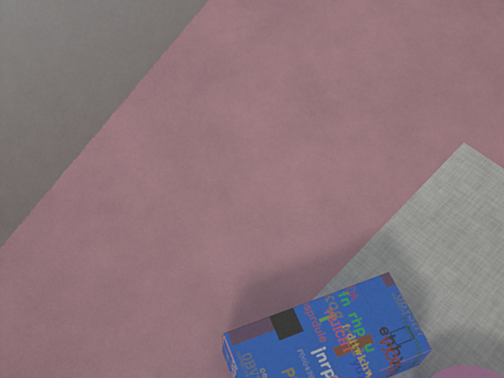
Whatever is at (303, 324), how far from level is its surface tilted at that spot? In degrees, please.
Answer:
0
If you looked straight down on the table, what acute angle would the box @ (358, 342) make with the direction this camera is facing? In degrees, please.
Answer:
65
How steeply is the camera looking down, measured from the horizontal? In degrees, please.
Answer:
57
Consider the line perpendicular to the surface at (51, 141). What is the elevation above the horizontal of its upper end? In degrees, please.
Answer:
0
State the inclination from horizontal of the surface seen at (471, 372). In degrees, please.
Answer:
0
